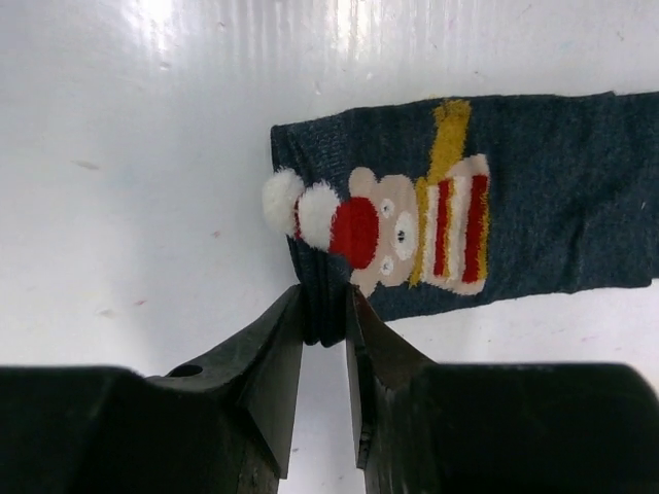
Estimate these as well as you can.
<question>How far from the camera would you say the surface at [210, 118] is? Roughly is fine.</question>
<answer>14 centimeters</answer>
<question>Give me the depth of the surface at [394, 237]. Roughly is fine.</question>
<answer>15 centimeters</answer>
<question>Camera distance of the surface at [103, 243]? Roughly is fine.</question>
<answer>15 centimeters</answer>
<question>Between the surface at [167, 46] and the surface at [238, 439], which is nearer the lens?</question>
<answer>The surface at [238, 439]</answer>
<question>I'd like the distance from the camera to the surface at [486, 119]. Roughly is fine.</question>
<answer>14 centimeters</answer>
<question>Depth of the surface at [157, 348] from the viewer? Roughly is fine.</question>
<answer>17 centimeters</answer>
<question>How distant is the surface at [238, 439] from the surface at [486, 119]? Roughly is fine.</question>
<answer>12 centimeters</answer>
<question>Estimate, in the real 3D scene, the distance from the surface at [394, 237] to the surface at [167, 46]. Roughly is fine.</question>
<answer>10 centimeters</answer>
